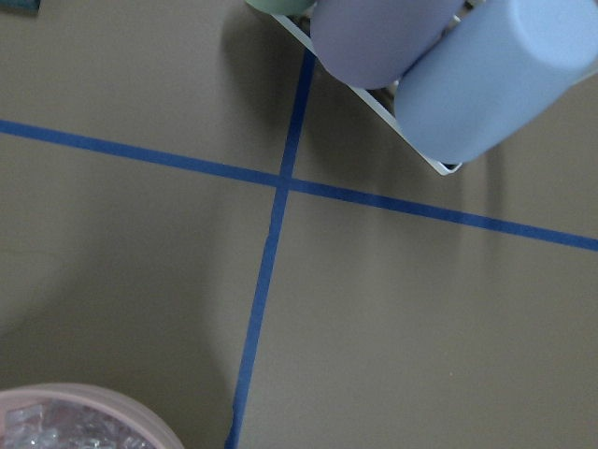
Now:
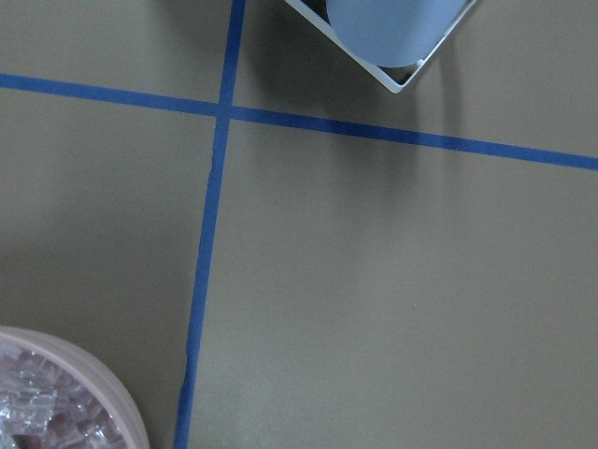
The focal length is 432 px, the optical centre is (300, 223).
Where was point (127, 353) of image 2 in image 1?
[177, 405]
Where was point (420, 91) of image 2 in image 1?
[466, 175]
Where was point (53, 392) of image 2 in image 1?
[113, 444]
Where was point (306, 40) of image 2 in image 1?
[364, 121]
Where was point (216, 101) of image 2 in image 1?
[277, 173]
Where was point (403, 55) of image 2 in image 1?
[462, 155]
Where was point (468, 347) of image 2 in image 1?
[498, 419]
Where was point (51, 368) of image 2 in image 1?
[111, 420]
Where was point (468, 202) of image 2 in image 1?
[505, 281]
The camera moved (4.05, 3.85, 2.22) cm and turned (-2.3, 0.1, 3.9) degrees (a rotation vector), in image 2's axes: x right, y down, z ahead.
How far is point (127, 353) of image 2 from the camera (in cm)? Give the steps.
Match in image 1: (177, 405)
Lens distortion: small
Corrected for the turn = (177, 405) rotated by (2.3, -0.1, -3.9) degrees = (190, 393)
Parallax in x = 190 - 127 = 63 px
Pixels from centre = 190 - 300 = -110 px
Depth = (focal length * move right - pixels from centre * move ahead) / parallax = (432 * 4.05 - (-110) * 2.22) / 63 = (1749.6 - (-244.2)) / 63 = 1993.8 / 63 = 31.6 cm
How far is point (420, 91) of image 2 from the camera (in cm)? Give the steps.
Match in image 1: (466, 175)
Lens distortion: small
Corrected for the turn = (466, 175) rotated by (2.3, -0.1, -3.9) degrees = (462, 146)
Parallax in y = 146 - 91 = 55 px
Pixels from centre = 146 - 223 = -77 px
Depth = (focal length * move down - pixels from centre * move ahead) / parallax = (432 * 3.85 - (-77) * 2.22) / 55 = (1663.2 - (-170.94)) / 55 = 1834.14 / 55 = 33.3 cm
